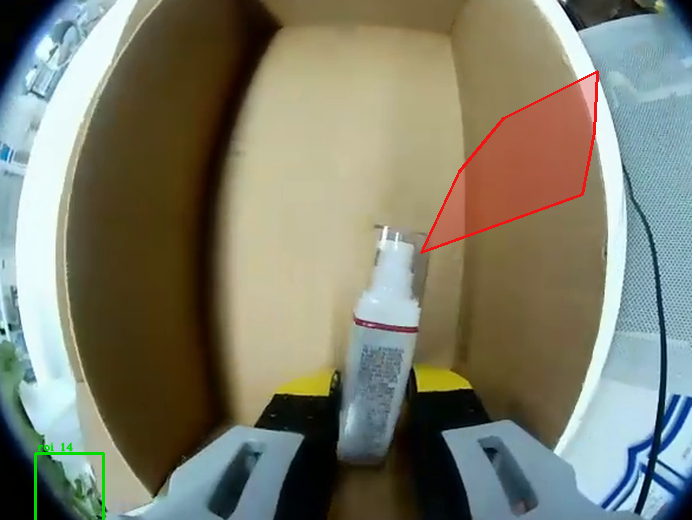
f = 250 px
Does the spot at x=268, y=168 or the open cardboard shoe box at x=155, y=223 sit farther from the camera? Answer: the spot at x=268, y=168
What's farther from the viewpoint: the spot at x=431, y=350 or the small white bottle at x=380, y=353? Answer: the spot at x=431, y=350
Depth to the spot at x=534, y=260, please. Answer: 6.3cm
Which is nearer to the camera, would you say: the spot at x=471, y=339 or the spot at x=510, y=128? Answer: the spot at x=510, y=128
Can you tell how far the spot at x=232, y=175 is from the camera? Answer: 12.4cm
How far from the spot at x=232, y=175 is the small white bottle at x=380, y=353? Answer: 11.9cm
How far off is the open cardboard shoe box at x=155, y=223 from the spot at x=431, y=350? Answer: 15.0cm
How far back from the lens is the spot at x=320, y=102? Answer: 12.1cm
